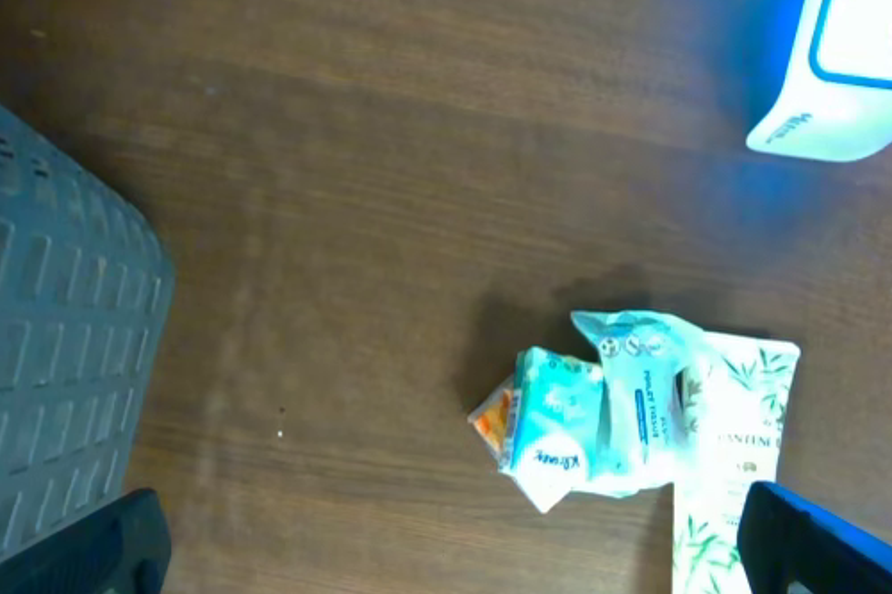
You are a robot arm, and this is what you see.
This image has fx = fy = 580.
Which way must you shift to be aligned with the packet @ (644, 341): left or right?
right
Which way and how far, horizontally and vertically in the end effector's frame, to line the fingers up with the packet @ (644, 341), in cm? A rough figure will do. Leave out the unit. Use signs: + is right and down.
11, 10
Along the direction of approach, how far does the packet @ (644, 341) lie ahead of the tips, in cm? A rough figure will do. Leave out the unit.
24
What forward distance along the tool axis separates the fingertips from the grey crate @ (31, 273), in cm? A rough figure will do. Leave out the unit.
14
